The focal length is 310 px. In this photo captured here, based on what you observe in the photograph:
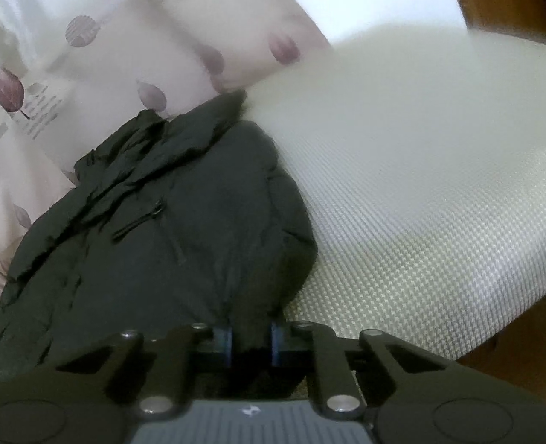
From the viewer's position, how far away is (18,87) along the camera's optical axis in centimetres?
48.5

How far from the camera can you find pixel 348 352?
3.29 inches

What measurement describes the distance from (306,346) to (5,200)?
932mm

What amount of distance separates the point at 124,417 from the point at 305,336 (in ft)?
0.201

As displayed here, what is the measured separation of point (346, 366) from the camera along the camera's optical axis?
7.1 cm

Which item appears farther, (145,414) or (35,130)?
(35,130)

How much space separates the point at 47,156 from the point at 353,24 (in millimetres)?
797

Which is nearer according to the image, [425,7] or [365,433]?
[365,433]

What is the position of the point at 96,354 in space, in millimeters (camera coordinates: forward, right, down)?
(71, -47, 36)

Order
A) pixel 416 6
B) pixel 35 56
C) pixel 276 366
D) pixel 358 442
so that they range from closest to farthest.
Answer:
1. pixel 358 442
2. pixel 276 366
3. pixel 35 56
4. pixel 416 6

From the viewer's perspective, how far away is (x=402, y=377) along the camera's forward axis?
6.2 centimetres

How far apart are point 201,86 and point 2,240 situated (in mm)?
716

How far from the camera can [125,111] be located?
0.636m

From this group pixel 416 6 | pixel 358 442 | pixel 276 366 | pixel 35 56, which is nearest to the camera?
pixel 358 442

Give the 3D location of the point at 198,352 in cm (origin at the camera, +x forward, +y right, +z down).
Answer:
(8.3, -2.1, 3.7)

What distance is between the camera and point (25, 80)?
1.618 feet

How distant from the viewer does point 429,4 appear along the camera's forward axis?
0.638 meters

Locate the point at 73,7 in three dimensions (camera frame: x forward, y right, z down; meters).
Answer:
(0.476, -0.424, -0.491)

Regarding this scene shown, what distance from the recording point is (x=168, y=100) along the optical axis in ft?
2.137

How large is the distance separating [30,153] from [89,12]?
37.8 centimetres

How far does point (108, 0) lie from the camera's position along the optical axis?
49.7 centimetres

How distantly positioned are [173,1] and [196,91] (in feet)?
0.714

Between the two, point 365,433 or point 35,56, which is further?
point 35,56
